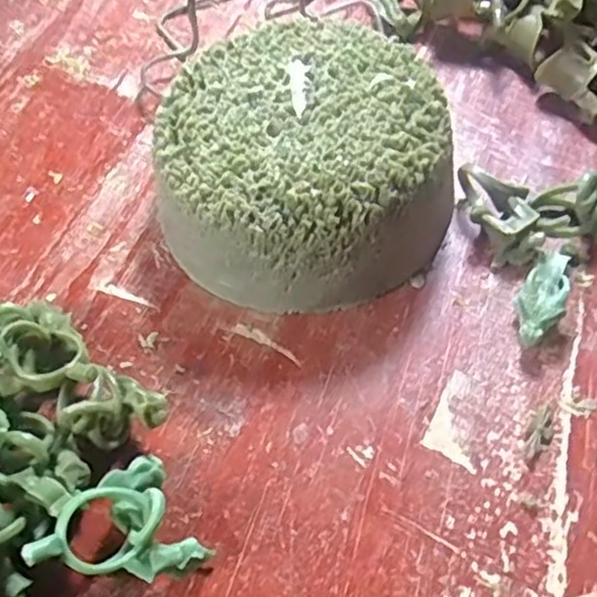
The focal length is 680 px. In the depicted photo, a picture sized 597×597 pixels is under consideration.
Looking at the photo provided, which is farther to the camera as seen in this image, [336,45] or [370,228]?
[336,45]

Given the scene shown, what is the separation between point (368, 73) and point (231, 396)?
12.2 cm

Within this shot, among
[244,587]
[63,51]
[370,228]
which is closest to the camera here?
[244,587]

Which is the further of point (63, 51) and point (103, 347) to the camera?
point (63, 51)

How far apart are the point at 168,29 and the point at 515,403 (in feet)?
0.77

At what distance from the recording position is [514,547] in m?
0.20

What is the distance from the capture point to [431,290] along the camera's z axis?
0.24m

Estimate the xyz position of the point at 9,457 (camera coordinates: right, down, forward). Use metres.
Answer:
(-0.085, 0.047, 0.201)

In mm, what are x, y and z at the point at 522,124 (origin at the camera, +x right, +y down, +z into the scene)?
(94, -73, 285)

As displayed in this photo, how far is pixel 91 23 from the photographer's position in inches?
13.12

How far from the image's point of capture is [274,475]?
0.696 ft

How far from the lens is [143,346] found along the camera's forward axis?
0.24 meters

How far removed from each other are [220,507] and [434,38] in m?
0.23

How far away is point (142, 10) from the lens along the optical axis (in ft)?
1.10

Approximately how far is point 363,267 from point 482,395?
58 mm

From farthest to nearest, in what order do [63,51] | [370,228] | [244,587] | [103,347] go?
[63,51]
[103,347]
[370,228]
[244,587]

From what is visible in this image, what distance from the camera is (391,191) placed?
8.46 inches

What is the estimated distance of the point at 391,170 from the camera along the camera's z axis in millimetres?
217

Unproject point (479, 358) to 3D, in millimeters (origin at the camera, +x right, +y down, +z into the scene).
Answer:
(61, 20, 229)

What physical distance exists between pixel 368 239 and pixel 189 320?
7.1 centimetres

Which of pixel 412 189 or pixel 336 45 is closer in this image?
pixel 412 189

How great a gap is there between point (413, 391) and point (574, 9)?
0.537 feet

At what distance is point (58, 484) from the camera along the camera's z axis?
19.4cm
